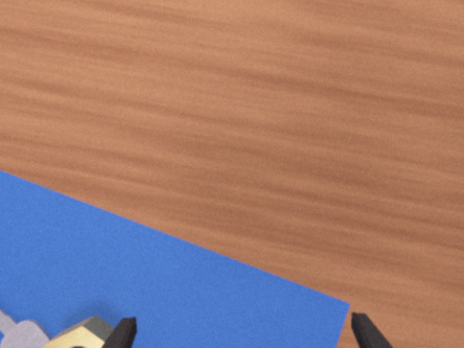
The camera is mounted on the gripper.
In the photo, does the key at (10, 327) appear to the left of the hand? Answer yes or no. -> yes
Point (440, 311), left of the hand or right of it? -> right
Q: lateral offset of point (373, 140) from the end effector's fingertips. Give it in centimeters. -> right 6.6 cm
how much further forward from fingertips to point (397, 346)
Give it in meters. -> 0.056 m
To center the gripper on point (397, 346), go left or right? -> right
